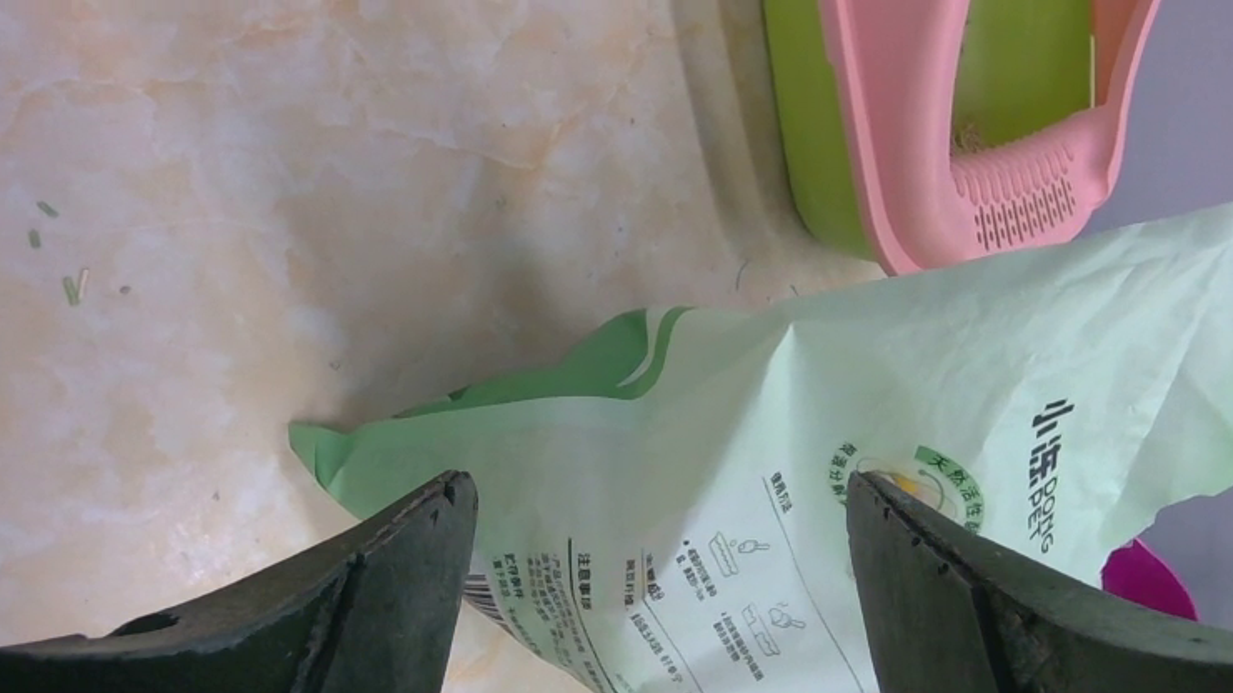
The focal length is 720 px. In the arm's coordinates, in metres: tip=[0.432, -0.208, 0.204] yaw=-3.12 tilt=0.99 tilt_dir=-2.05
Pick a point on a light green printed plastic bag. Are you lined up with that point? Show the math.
Light green printed plastic bag: at (1057, 382)
Going straight down, the gripper lands at: (431, 437)
Gap right in the image ≈ 0.110 m
Gap up in the image ≈ 0.023 m
Image right, in the arm's axes = (cos(yaw), sin(yaw)) = (cos(-3.12), sin(-3.12)) = (-1.000, -0.022)
Image up, in the arm's axes = (-sin(yaw), cos(yaw)) = (0.022, -1.000)
Move = gap right · image right + gap up · image up = 0.110 · (-1.000, -0.022) + 0.023 · (0.022, -1.000) = (-0.109, -0.025) m
Target = tip + move = (0.432, -0.208) + (-0.109, -0.025) = (0.323, -0.233) m
Length of the move = √((-0.109)² + (-0.025)²) = 0.112 m
Lined up (within 0.02 m)? 0.112 ≥ 0.02, so no
